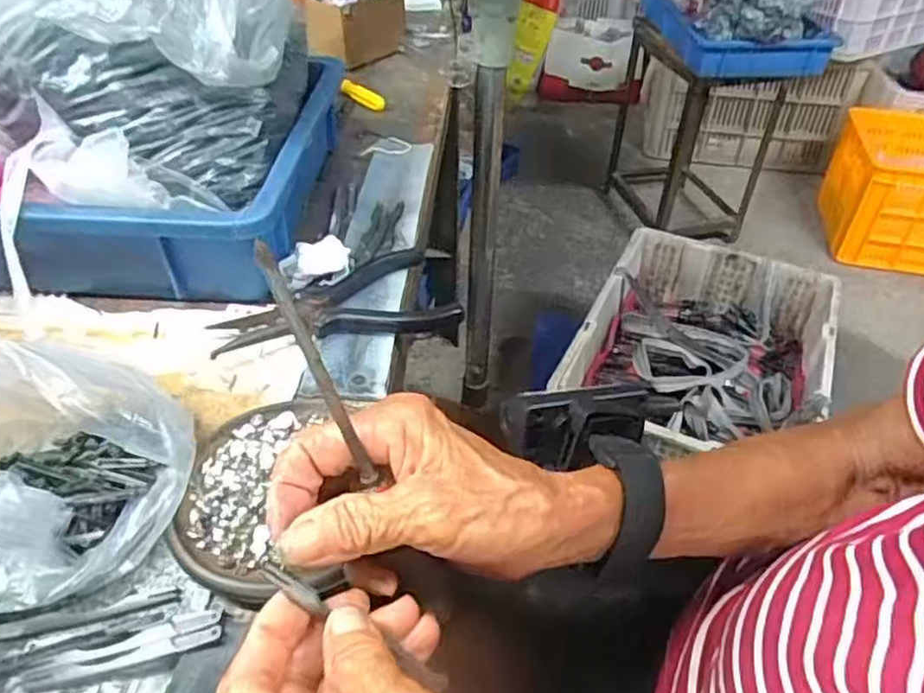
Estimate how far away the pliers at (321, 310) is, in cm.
45.1
